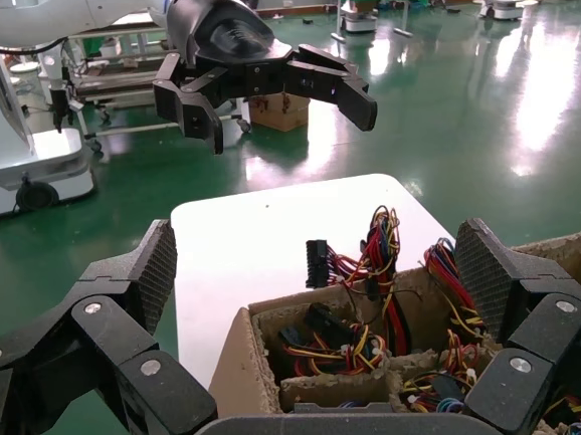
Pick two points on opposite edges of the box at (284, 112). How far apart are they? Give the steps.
True size ≈ 43.2 cm
Edges: (249, 112), (308, 112)
Size in the image = 308 − 249 = 59 px
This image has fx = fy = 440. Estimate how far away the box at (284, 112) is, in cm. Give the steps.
Depth = focal length × true size ÷ size in the image = 440 × 43.2 ÷ 59 = 322.2 cm
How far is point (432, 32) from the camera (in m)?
5.446
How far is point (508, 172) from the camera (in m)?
2.477
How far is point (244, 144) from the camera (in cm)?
298.1
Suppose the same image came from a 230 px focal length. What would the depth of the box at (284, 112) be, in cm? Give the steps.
Depth = focal length × true size ÷ size in the image = 230 × 43.2 ÷ 59 = 168.4 cm
